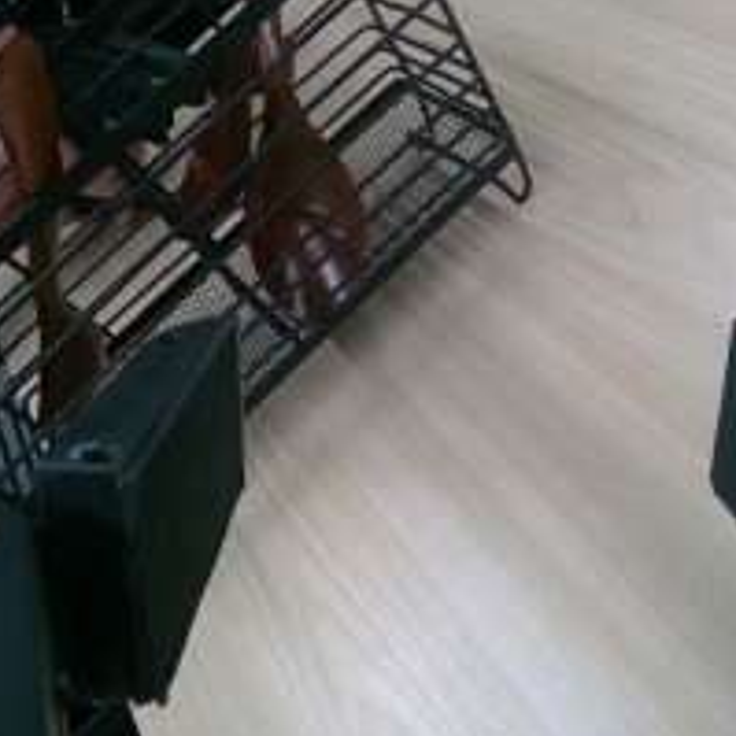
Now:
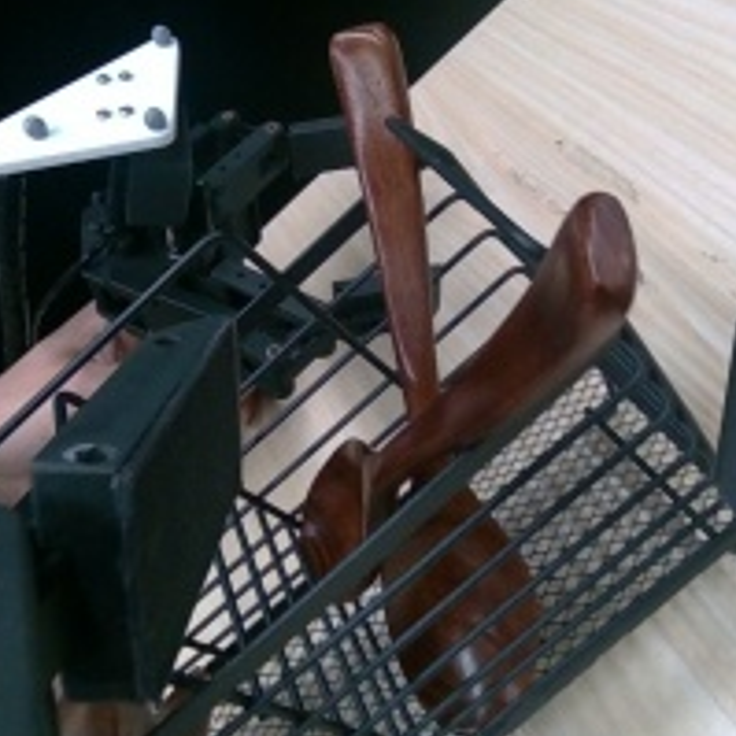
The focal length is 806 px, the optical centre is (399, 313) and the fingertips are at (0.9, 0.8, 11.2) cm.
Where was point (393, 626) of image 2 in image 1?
[250, 217]
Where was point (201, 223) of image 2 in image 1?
out of view
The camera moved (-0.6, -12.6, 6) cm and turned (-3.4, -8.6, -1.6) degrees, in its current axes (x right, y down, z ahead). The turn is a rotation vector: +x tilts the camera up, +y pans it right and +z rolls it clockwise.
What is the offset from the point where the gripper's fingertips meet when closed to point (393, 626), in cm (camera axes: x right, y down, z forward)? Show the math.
Same point in image 1: (250, 217)
Lens distortion: small
Corrected for the turn = (250, 217) rotated by (3.4, 8.6, 1.6) degrees = (375, 168)
Disparity in y = 168 - 626 = -458 px
Pixels from centre = 168 - 313 = -145 px
Depth = (focal length · move down - pixels from centre · move ahead) / disparity = (806 · (-12.6) - (-145) · 6) / (-458) = (-10155.6 - (-870)) / (-458) = -9285.6 / (-458) = 20.3 cm
Right of the camera = (x - centre x) · depth / focal length = (393 - 399) · 20.3 / 806 = -0.2 cm
Down from the camera = (y - centre y) · depth / focal length = (626 - 313) · 20.3 / 806 = 7.9 cm
From the fingertips = (right, down, depth) - fingertips = (-0.2, 7.9, 20.3) - (0.9, 0.8, 11.2) = (-1.1, 7.1, 9.1) cm
Between the fingers? no
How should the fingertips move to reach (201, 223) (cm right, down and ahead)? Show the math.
Same point in image 1: out of view, so can't triangulate
Depth ≈ 30.0 cm
Right of the camera = (x - centre x) · depth / focal length = (201 - 399) · 30.0 / 806 = -7.4 cm
Down from the camera = (y - centre y) · depth / focal length = (223 - 313) · 30.0 / 806 = -3.3 cm
From the fingertips = (right, down, depth) - fingertips = (-7.4, -3.3, 30.0) - (0.9, 0.8, 11.2) = (-8.3, -4.1, 18.8) cm
Between the fingers? no
